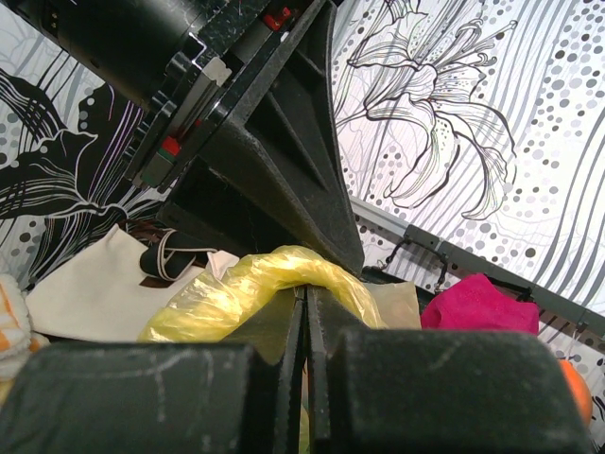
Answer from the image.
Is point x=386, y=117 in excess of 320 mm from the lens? Yes
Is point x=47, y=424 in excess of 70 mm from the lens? No
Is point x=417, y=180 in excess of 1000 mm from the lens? No
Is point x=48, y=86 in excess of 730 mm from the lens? No
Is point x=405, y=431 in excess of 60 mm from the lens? No
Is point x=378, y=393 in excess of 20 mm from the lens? Yes
